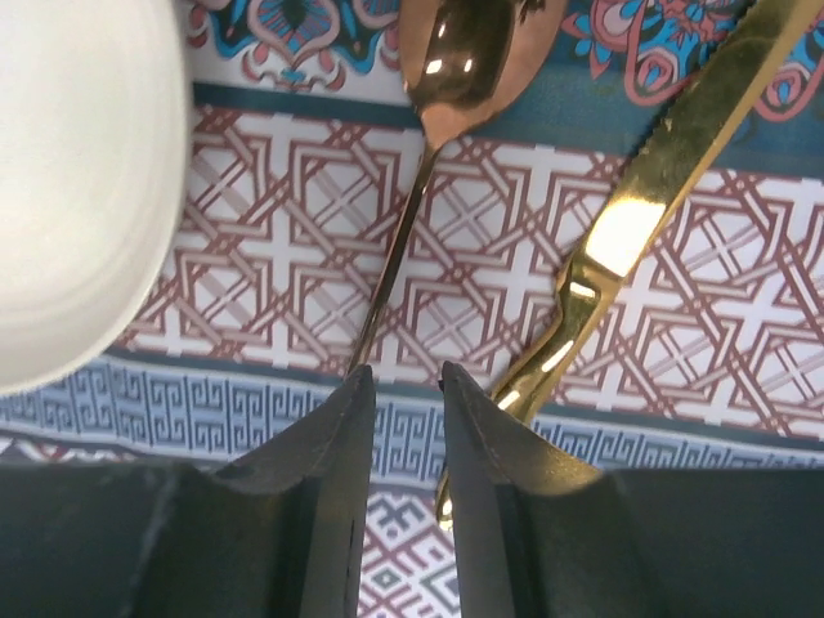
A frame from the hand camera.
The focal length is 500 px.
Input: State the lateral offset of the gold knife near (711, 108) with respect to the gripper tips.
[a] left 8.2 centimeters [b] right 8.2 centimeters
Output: b
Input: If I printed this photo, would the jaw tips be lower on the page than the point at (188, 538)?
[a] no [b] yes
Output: a
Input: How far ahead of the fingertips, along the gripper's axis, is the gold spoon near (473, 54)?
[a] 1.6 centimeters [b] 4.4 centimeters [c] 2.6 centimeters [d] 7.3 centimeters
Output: b
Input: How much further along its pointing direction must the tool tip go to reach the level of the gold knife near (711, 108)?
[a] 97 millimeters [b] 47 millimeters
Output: b
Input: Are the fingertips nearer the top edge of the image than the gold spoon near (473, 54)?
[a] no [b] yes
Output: a
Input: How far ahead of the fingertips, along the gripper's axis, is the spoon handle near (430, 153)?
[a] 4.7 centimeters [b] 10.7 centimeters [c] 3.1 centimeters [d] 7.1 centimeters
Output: a
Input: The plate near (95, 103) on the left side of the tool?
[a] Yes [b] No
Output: a
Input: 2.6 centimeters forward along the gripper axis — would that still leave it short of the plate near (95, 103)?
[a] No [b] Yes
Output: b
